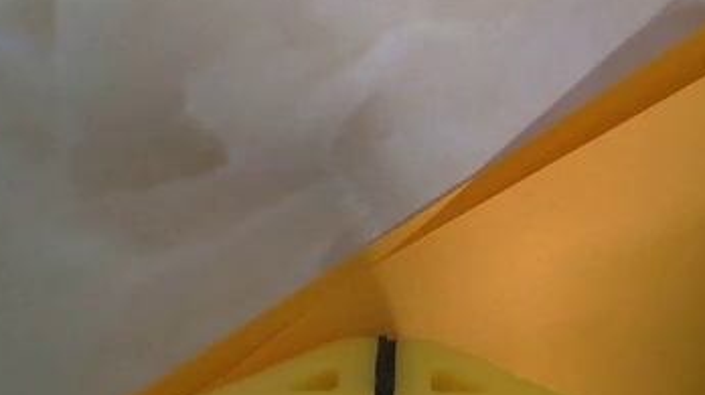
Query: Which side of the fingers is the paper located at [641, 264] on, and how far over?
Result: For the paper: 3.4 centimetres to the right.
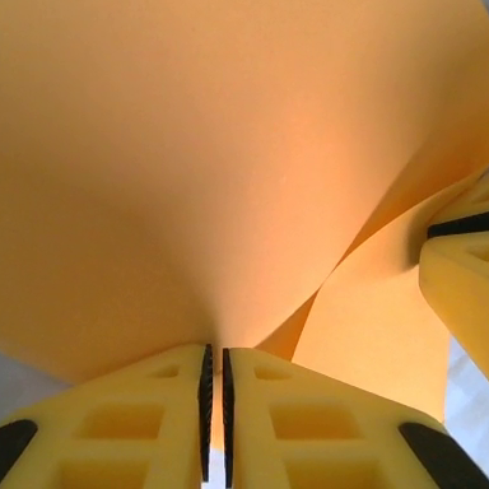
Query: Which side of the fingers is the orange sheet located at [122, 106] on, and how far over?
Result: For the orange sheet located at [122, 106]: 1.4 centimetres to the left.
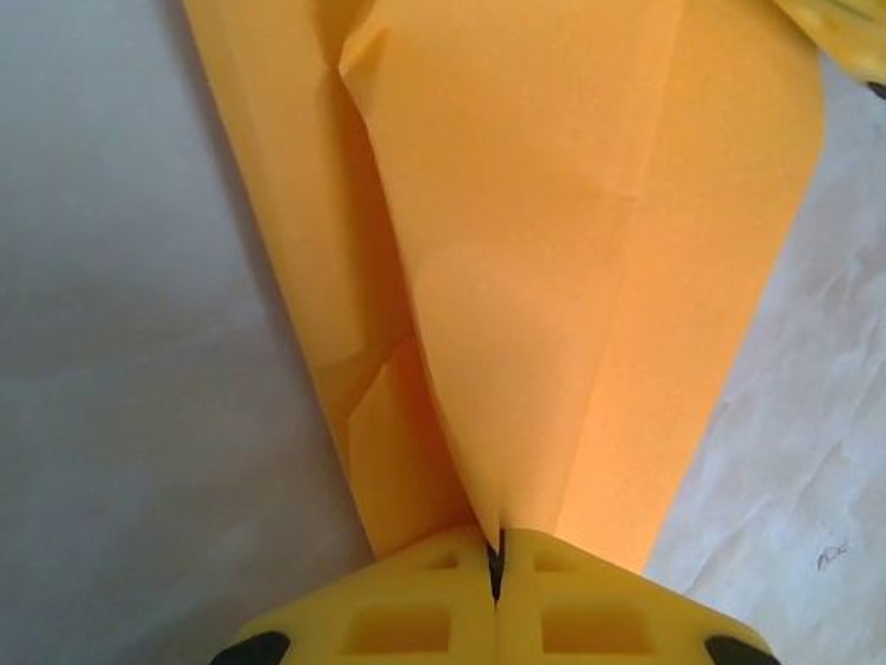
Query: Which side of the fingers is the paper located at [523, 130] on, and how far over?
Result: For the paper located at [523, 130]: 0.3 centimetres to the right.
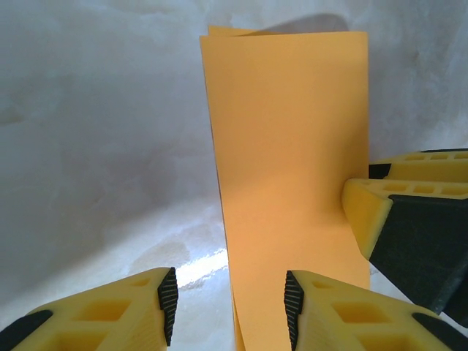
Query: Which side of the fingers is the orange sheet located at [288, 94] on, and how far over?
Result: For the orange sheet located at [288, 94]: 2.8 centimetres to the right.
